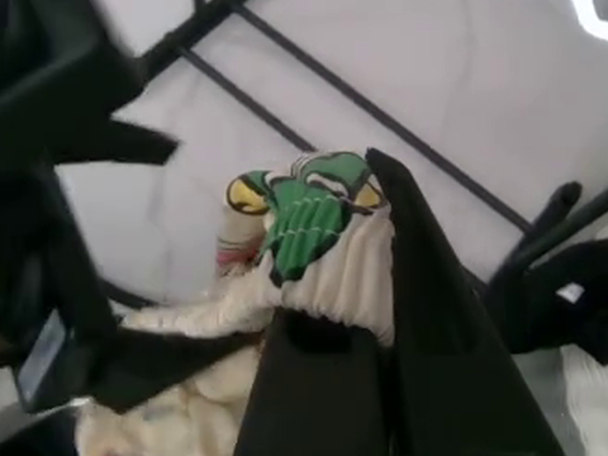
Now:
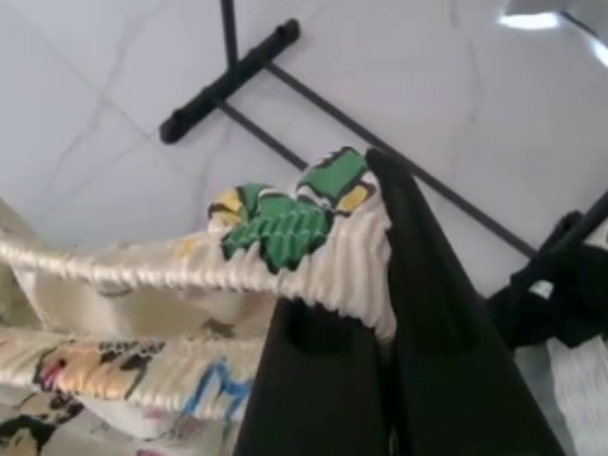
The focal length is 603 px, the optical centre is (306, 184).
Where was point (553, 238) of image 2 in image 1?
[551, 211]
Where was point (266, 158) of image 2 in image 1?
[237, 116]
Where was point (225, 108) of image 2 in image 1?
[190, 57]
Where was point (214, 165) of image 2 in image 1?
[178, 122]
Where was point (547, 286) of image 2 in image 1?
[576, 289]
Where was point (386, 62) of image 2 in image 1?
[372, 9]
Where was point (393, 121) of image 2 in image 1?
[379, 77]
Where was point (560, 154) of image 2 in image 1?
[558, 118]
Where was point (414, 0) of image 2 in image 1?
out of view
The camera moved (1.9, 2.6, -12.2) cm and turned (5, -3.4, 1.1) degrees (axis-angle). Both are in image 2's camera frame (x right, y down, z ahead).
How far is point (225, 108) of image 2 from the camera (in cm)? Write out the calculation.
Same point in image 1: (190, 57)
Lens distortion: small
Corrected for the turn = (190, 57) rotated by (-5, 3.4, -1.1) degrees = (226, 114)
Parallax in y = 114 − 108 = 6 px, too small to triangulate
Estimated depth ≈ 125.6 cm
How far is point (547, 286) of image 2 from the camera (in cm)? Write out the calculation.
Same point in image 1: (576, 289)
Lens distortion: small
Corrected for the turn = (576, 289) rotated by (-5, 3.4, -1.1) degrees = (629, 342)
Parallax in x = 629 − 547 = 82 px
Pixels from centre = 629 − 306 = 323 px
Depth = (focal length × move right − pixels from centre × move ahead) ÷ parallax = (603 × 1.9 − 323 × (-12.2)) ÷ 82 = (1145.7 − (-3940.6)) ÷ 82 = 5086.3 ÷ 82 = 62.0 cm
